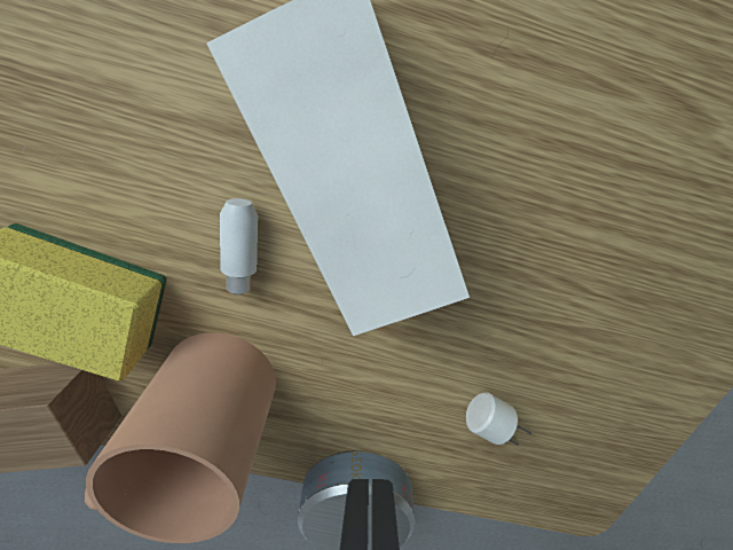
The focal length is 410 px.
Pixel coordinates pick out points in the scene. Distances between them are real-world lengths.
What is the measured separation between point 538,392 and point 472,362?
0.055m

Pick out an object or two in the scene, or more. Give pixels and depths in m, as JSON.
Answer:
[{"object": "mug", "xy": [195, 422], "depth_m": 0.200}, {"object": "sponge", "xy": [76, 303], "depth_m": 0.211}, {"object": "plug", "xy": [238, 244], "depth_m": 0.215}, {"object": "can", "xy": [332, 493], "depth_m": 0.279}, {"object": "block", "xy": [344, 156], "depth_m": 0.155}]

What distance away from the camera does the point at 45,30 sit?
0.619ft

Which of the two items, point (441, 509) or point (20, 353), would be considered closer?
point (20, 353)

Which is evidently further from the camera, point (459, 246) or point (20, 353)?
point (20, 353)

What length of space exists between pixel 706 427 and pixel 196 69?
399 mm

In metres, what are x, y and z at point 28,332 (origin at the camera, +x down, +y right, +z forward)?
(0.031, -0.181, 0.220)

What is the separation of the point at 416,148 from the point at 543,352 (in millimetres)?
178

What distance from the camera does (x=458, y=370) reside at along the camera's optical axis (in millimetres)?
274

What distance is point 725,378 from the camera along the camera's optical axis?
0.276 meters

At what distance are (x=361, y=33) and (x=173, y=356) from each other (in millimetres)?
205

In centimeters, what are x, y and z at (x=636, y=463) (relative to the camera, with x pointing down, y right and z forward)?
(14.3, 20.5, 31.3)

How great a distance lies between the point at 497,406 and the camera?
264 mm

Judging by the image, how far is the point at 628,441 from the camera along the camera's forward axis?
0.992 feet

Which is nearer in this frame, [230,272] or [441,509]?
[230,272]

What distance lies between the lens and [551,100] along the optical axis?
0.657ft

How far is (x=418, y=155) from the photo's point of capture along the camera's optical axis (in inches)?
6.08

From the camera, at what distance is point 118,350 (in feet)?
0.736
